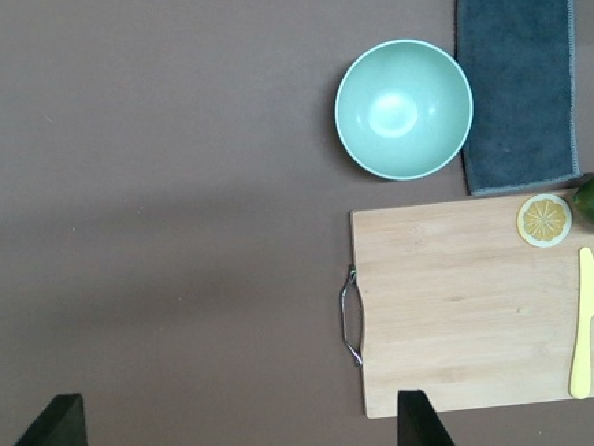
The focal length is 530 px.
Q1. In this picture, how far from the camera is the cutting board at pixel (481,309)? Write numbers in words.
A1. five hundred eighty-six millimetres

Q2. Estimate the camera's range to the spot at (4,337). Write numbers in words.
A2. five hundred seventy-six millimetres

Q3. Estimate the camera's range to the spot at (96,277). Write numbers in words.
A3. five hundred seventy-one millimetres

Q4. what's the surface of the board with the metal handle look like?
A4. It has a light wood grain with faint streaks running along it.

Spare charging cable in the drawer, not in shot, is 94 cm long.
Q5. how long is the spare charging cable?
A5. 94 cm

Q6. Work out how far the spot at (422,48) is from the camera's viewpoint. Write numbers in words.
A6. five hundred ten millimetres

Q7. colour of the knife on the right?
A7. The knife is pale yellow.

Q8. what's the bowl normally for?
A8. It's normally used to hold or serve food.

